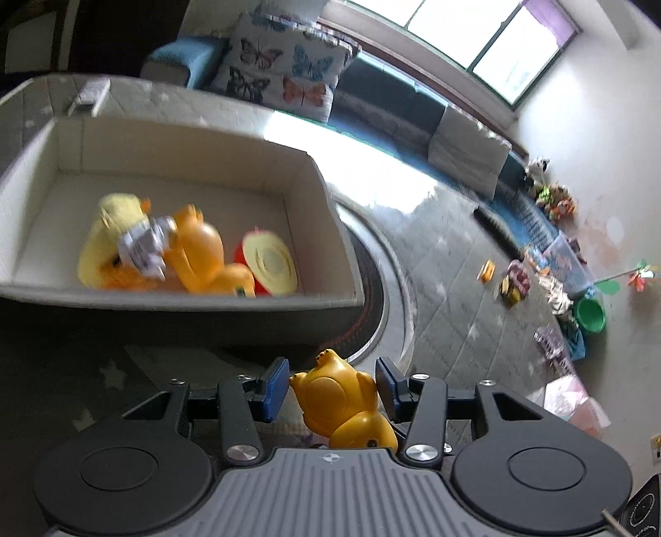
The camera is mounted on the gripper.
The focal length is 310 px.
Prompt: So which is further, the bigger orange duck at (x=203, y=256) or the point at (x=305, y=276)?
Response: point at (x=305, y=276)

Prompt: Looking at this photo, is the point at (x=479, y=145) or the point at (x=243, y=229) farther from where the picture was taken?
Response: point at (x=479, y=145)

Prompt: depth of the yellow duck toy at (x=338, y=402)
I need it in millimetres. No need to be exact. Just the number.
Response: 139

Prompt: Give the pixel coordinates of a plush chick.
Response: (x=110, y=231)

